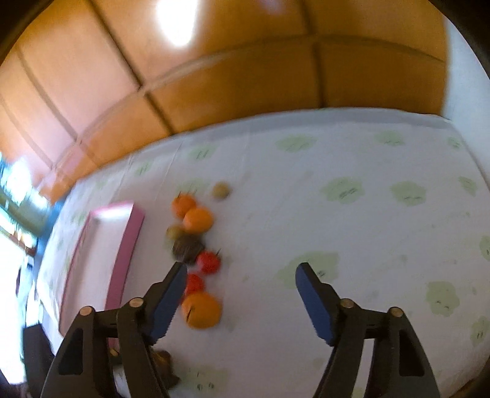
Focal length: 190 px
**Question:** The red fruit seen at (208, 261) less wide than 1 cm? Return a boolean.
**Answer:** false

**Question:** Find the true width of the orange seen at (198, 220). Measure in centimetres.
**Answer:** That'd be about 3.9 cm.

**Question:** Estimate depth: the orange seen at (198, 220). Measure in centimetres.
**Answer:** Close to 22.4 cm.

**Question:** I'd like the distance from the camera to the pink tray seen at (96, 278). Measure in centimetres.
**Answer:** It's about 25.0 cm away.

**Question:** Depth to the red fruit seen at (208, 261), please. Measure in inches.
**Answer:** Depth: 7.8 in.

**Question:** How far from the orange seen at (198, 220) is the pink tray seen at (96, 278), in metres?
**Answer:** About 0.240 m apart.

